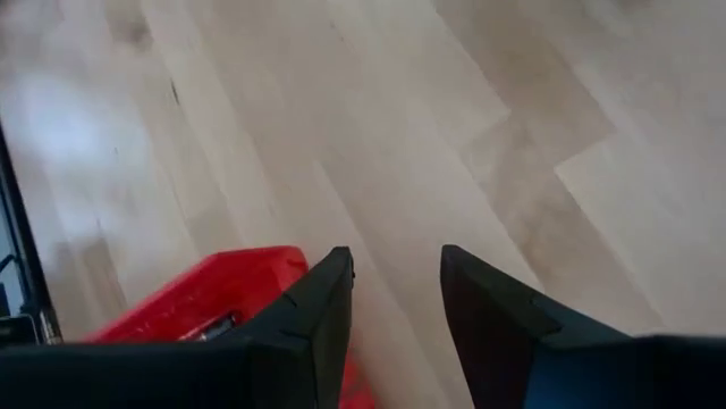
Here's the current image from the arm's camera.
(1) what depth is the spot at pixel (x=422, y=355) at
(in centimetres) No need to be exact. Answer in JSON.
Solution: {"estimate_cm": 26}
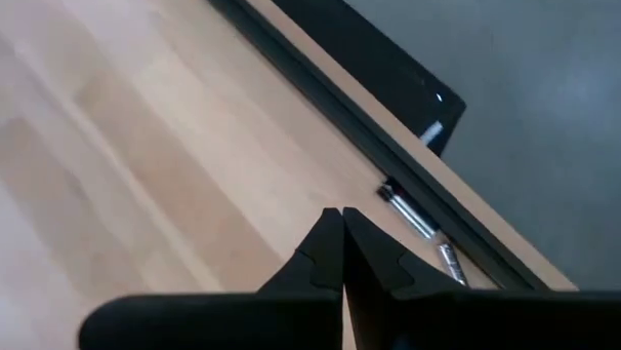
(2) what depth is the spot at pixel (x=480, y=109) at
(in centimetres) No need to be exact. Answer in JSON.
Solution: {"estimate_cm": 111}
